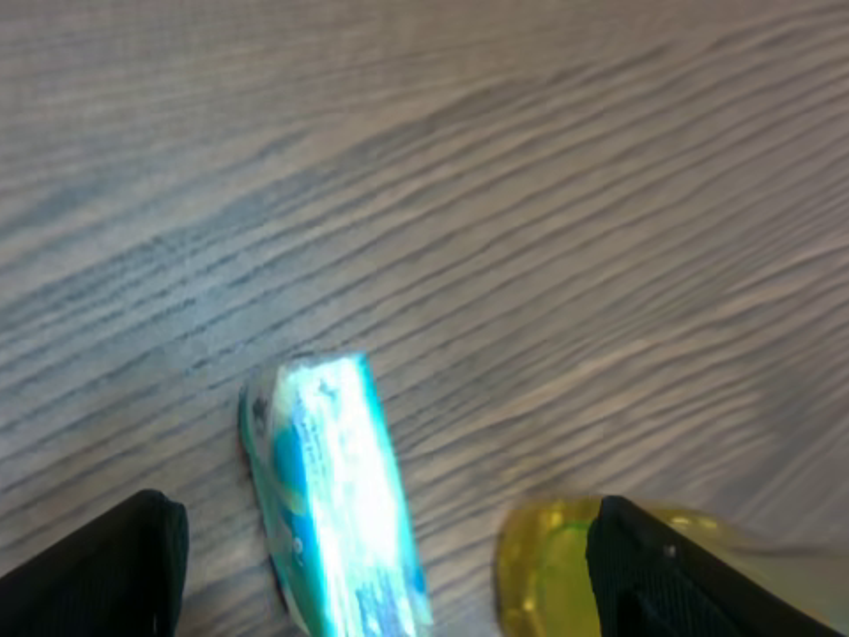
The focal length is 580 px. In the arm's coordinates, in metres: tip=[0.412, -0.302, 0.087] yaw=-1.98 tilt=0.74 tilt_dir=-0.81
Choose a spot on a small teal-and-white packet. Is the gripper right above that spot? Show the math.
Small teal-and-white packet: at (333, 505)
Spot straight below the gripper: (315, 501)
Gap right in the image ≈ 0.004 m
Gap up in the image ≈ -0.002 m
Image right, in the arm's axes = (cos(yaw), sin(yaw)) = (cos(-1.98), sin(-1.98)) = (-0.398, -0.917)
Image up, in the arm's axes = (-sin(yaw), cos(yaw)) = (0.917, -0.398)
Move = gap right * image right + gap up * image up = 0.004 * (-0.398, -0.917) + (-0.002) * (0.917, -0.398) = (-0.003, -0.003) m
New position = tip + move = (0.412, -0.302) + (-0.003, -0.003) = (0.409, -0.305) m
Distance to move = sqrt((-0.003)^2 + (-0.003)^2) = 0.004 m
Lined up (within 0.02 m)? 0.004 < 0.02, so yes
